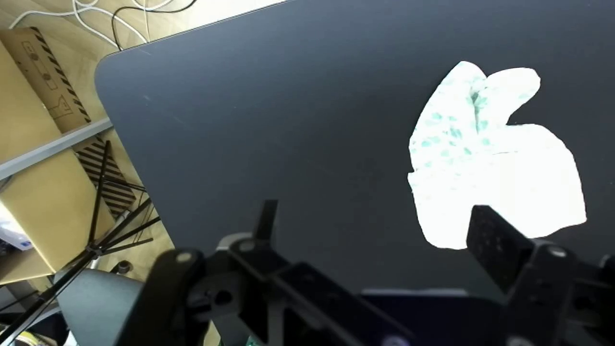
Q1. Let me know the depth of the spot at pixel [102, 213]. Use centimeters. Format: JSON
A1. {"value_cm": 155.5}

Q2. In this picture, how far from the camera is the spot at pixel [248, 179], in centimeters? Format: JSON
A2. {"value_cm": 57.1}

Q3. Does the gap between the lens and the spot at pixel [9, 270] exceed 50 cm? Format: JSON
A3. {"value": true}

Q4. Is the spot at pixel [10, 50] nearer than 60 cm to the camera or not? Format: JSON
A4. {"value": false}

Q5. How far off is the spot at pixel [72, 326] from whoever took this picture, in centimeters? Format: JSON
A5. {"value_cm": 138.8}

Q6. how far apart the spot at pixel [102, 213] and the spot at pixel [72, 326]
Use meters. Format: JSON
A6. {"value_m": 0.456}

